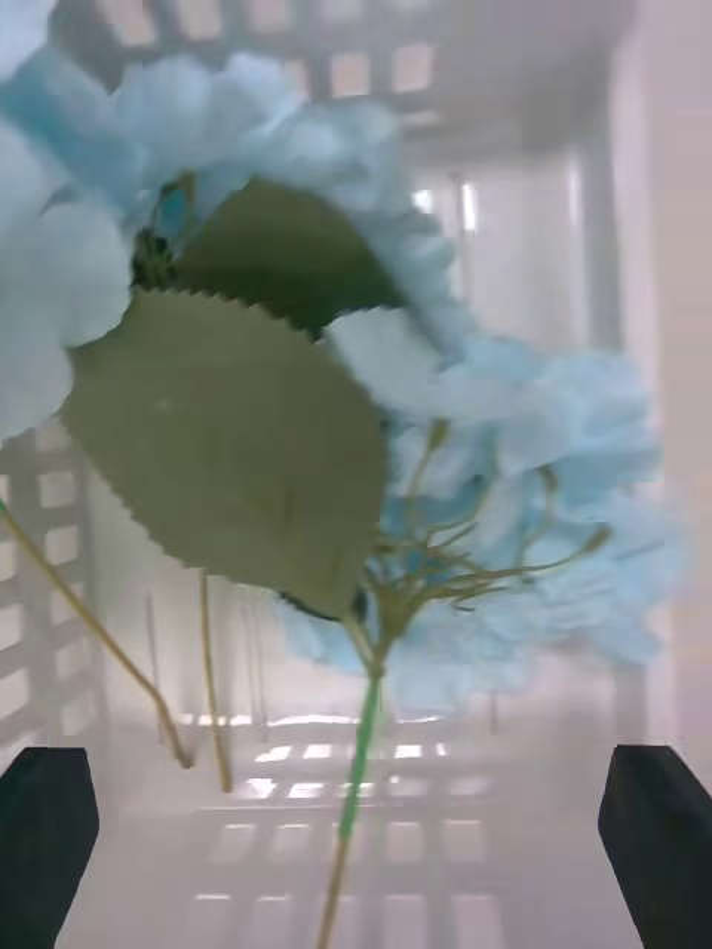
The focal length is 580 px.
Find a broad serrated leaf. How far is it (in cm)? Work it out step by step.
Position in the image: (238, 442)
Opposite edges: (76, 384), (381, 493)
Size in the image = sqrt((381 - 76)^2 + (493 - 384)^2) = 324 px
Actual size ≈ 8.5 cm
Depth = focal length * actual size / size in the image = 580 * 8.5 / 324 = 15.2 cm
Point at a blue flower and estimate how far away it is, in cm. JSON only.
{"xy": [95, 291], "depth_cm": 13.1}
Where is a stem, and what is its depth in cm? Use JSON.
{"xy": [178, 752], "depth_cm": 27.7}
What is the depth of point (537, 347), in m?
0.258
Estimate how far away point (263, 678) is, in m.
0.274
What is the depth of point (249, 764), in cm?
27.5
